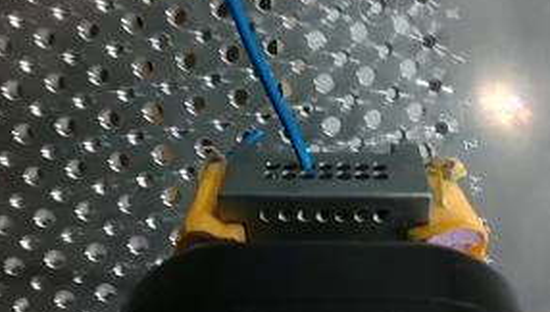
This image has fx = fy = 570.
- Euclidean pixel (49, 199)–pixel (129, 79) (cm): 6.8
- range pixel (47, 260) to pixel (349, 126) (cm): 15.6
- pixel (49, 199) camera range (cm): 28.0
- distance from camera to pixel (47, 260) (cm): 28.5
